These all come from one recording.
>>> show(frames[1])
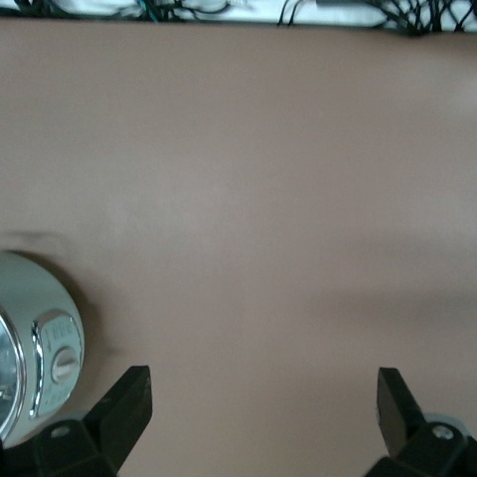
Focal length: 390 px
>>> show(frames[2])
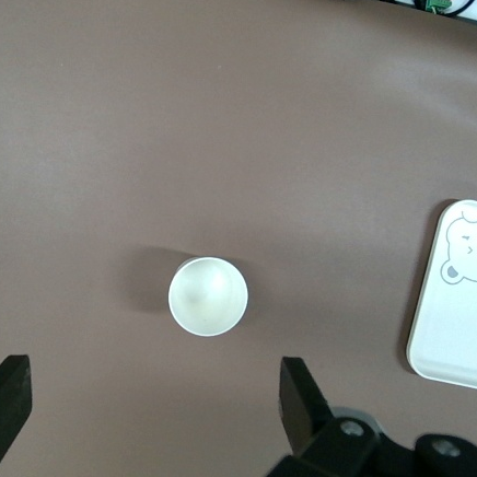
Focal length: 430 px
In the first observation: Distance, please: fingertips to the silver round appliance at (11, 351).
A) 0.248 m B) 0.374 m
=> B
